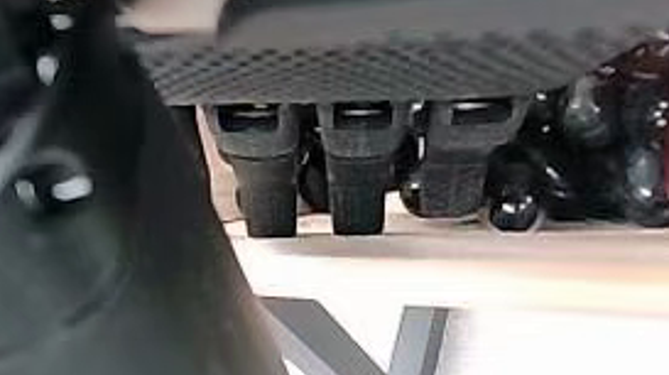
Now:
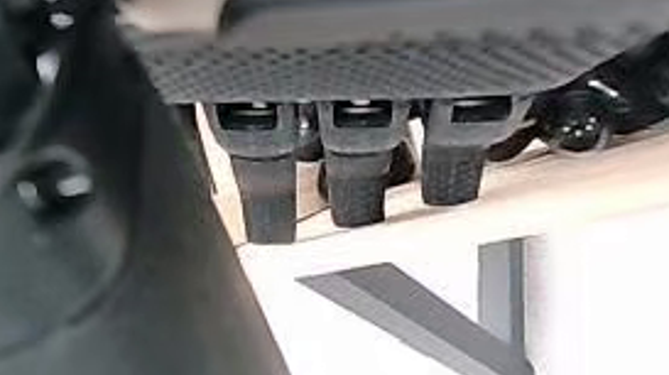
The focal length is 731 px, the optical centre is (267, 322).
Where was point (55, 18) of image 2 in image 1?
on the gripper
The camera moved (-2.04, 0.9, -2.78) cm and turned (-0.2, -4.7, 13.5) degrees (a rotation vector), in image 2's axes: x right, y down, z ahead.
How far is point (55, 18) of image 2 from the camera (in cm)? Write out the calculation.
Same point in image 1: it moves with the camera, so can't triangulate
Depth ≈ 5.1 cm
